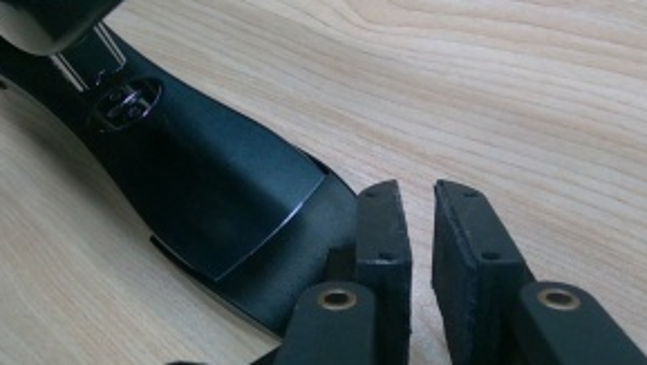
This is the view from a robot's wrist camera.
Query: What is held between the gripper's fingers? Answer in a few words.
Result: Nothing, the gap is empty.
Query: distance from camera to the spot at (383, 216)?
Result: The estimated depth of the spot at (383, 216) from the camera is 8 centimeters.
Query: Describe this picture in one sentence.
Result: A long, dark, glossy object with some shiny metal parts lies on a light wood-grain surface, with two black gripper fingers close by.
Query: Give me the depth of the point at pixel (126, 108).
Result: Seen from the camera, the point at pixel (126, 108) lies at a depth of 18 centimeters.
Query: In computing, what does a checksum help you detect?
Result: It helps detect whether data has been changed or corrupted, such as during storage or transfer.
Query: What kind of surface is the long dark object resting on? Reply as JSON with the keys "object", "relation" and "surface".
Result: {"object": "long dark object", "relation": "on", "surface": "light wood-grain surface"}
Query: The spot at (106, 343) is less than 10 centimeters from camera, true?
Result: no
